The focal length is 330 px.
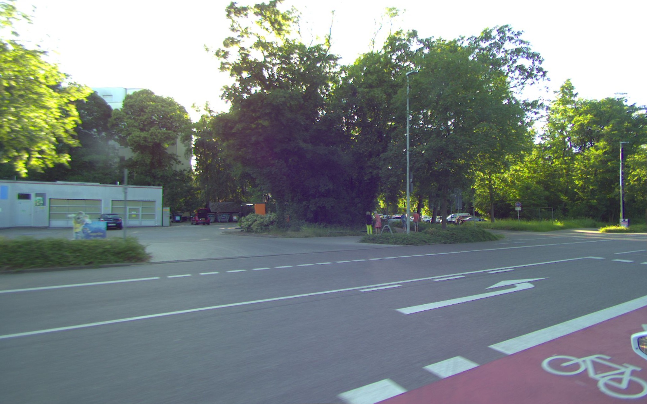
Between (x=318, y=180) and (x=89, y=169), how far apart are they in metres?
41.9

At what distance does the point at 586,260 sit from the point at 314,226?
14.5 metres

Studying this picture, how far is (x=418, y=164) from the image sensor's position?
17.0 metres

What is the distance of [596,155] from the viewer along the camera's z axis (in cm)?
4501

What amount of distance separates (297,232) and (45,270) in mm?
12817

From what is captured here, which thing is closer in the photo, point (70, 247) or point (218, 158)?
point (70, 247)

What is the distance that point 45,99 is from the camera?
9.31 meters

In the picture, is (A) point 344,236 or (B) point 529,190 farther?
(B) point 529,190

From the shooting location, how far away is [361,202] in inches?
1190

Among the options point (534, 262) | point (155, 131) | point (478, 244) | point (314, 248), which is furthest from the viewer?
point (155, 131)

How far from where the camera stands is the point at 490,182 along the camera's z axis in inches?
1743

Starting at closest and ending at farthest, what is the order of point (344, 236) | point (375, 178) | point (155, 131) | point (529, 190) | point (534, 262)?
point (534, 262) → point (344, 236) → point (375, 178) → point (155, 131) → point (529, 190)

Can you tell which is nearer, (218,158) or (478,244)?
(478,244)

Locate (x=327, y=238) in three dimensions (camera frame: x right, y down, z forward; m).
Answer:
(0.07, 1.71, 17.33)

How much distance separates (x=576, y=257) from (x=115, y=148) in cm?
6589

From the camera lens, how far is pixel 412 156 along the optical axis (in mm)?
17323

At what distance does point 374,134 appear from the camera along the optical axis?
22710 mm

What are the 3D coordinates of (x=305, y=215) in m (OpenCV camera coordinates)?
(-1.66, 0.91, 27.49)

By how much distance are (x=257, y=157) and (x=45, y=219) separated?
23.1 metres

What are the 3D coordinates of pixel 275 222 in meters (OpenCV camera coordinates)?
(-3.56, 1.18, 23.16)

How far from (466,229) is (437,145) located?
18.4 ft

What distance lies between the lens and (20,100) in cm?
905

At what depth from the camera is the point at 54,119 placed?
971 cm
